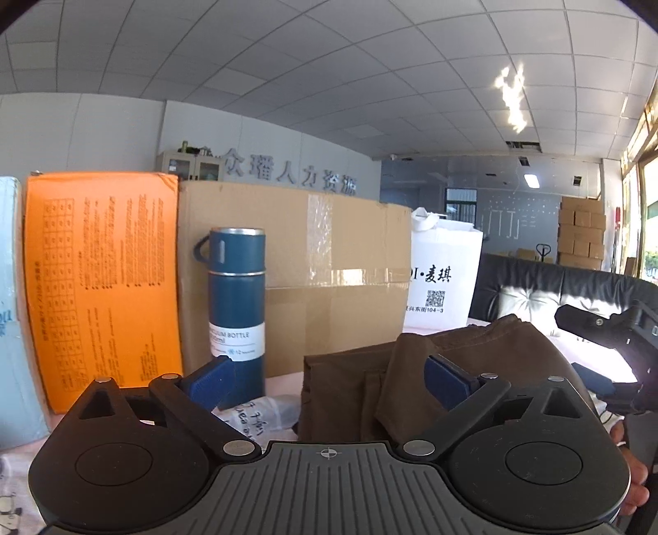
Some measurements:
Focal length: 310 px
Camera distance of point (300,364)?
[A] 47.2 cm
[B] 79.6 cm
[A]
Let me know the depth of point (346,57).
[A] 494.6 cm
[B] 229.0 cm
[B]
how far away is point (337,57) from the camera in this shot
[A] 140.3 cm
[B] 380.3 cm
[C] 231.0 cm
[D] 626.1 cm
[C]
